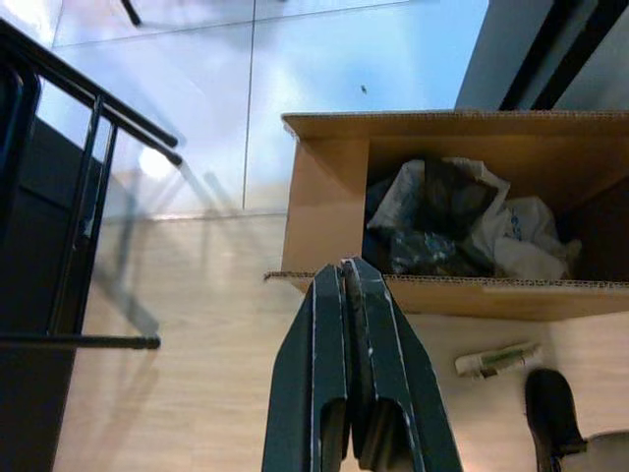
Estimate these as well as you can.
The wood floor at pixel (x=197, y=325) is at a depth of 740 mm.
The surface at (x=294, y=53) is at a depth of 880 mm.
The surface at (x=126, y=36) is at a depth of 950 mm.
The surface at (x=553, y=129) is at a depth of 389 mm.
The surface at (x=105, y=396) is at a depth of 726 mm.
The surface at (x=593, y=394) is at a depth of 625 mm.
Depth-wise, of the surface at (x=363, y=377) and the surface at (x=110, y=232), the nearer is the surface at (x=363, y=377).
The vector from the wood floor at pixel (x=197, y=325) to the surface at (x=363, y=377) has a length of 725 mm.
